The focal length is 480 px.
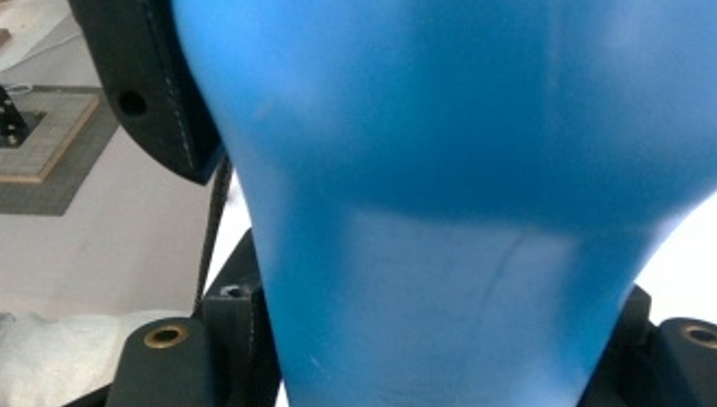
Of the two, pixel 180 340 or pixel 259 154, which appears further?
pixel 180 340

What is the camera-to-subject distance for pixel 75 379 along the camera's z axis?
1.196 ft

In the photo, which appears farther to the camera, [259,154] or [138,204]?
[138,204]

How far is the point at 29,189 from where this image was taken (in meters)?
1.204

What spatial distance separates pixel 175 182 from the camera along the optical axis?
123.8cm

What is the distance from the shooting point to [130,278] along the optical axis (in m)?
1.025

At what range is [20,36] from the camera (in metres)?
1.723

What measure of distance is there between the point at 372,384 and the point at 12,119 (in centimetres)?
157.5

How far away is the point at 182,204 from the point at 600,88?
4.041 ft

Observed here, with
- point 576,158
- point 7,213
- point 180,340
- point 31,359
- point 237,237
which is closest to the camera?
point 576,158

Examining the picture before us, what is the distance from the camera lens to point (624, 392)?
0.074m

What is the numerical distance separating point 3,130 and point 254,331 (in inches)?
61.00

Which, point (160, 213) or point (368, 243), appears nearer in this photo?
point (368, 243)

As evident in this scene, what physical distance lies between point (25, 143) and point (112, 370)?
1.197 meters

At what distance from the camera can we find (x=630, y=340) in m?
0.073

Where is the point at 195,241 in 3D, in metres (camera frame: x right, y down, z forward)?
(-0.377, 0.089, 1.097)

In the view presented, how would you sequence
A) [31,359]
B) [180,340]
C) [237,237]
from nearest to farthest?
[180,340]
[237,237]
[31,359]

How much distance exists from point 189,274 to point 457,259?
1.071 meters

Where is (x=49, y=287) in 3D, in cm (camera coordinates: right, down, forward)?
(-66.1, 18.0, 100.4)

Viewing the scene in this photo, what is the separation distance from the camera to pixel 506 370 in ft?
0.195

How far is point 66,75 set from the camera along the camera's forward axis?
1546mm

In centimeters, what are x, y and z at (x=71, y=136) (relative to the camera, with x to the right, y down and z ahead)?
(-79.8, -18.4, 132.3)

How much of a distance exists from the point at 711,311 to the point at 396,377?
0.301 metres
